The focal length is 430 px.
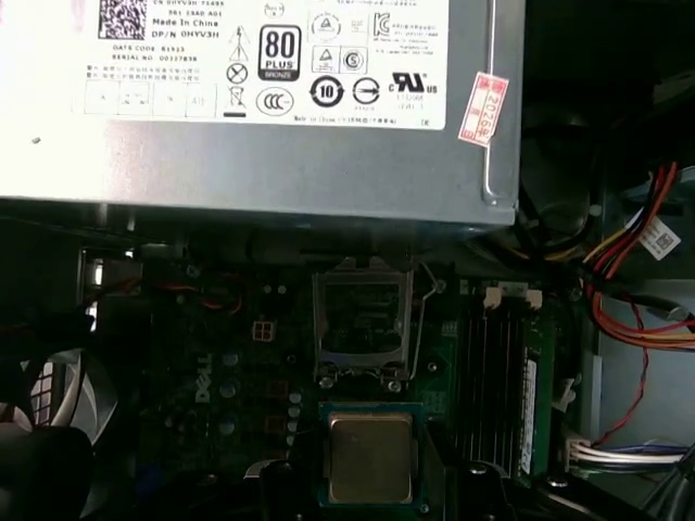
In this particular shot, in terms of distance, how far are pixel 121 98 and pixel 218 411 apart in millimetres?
181

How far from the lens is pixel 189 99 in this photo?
3.54 inches

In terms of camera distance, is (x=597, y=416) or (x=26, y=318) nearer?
(x=26, y=318)

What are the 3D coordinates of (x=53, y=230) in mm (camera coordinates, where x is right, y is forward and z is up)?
(-114, 165, 14)

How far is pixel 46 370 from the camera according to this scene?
0.574ft

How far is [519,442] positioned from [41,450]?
203 millimetres

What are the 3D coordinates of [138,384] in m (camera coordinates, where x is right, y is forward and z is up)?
(-0.088, 0.178, -0.050)

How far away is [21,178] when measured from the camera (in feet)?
0.295

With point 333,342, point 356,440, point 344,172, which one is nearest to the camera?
point 344,172

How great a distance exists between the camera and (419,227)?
0.337 ft

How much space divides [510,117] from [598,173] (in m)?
0.174

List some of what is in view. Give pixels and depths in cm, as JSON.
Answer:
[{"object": "big grey power supply", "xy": [262, 163], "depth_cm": 9.0}, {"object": "open socket", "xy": [361, 315], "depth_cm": 23.1}]

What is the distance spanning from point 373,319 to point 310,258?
0.156ft

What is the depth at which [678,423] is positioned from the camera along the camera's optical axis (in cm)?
22.6

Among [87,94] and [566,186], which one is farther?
[566,186]

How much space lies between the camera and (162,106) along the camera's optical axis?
9.0cm

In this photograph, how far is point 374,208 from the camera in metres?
0.090

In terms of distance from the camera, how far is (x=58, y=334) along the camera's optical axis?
0.437ft
